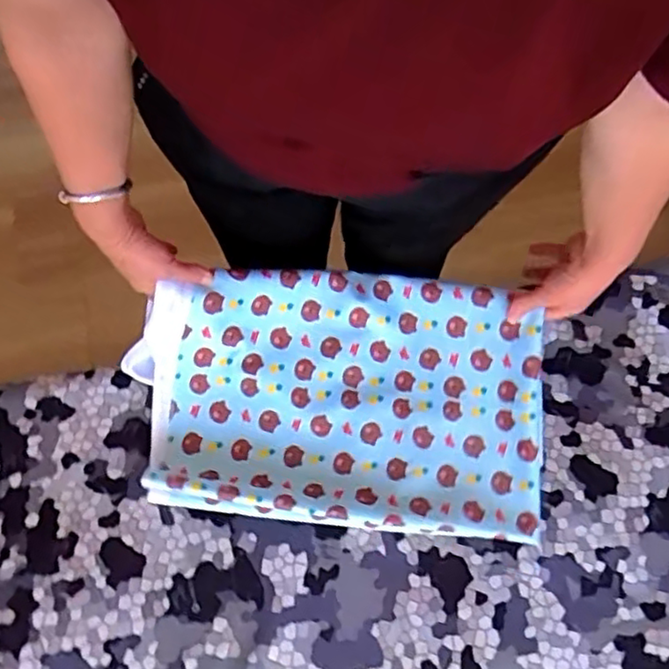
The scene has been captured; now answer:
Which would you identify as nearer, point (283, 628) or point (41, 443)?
point (283, 628)

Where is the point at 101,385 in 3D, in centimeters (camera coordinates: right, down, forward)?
(-24.9, 5.5, 69.7)

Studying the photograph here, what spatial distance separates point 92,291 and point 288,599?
0.904m

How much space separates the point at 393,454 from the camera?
0.658 meters

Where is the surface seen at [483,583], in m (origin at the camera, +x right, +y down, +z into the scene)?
(0.144, 0.241, 0.629)

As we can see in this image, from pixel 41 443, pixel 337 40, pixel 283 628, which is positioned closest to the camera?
pixel 337 40

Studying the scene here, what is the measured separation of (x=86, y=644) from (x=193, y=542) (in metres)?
0.128

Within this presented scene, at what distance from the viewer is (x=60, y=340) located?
4.350 ft

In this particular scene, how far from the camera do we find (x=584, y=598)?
0.626 m

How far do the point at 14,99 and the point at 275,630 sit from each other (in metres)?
2.056

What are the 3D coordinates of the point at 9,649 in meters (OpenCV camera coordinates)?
(-0.298, 0.289, 0.597)

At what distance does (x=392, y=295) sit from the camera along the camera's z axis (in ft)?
2.270

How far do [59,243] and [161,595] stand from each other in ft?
2.950

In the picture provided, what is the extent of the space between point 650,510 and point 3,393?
2.239ft

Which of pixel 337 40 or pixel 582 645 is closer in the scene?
pixel 337 40

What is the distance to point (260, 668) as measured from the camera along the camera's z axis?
1.959 ft

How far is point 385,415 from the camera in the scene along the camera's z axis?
668mm

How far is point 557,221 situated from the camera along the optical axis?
4.922ft

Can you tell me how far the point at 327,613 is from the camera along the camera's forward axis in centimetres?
61.4

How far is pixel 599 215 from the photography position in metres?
0.536

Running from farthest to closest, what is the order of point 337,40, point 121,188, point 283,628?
point 283,628, point 121,188, point 337,40

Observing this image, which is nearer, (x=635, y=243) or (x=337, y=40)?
(x=337, y=40)

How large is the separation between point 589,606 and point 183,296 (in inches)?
19.24
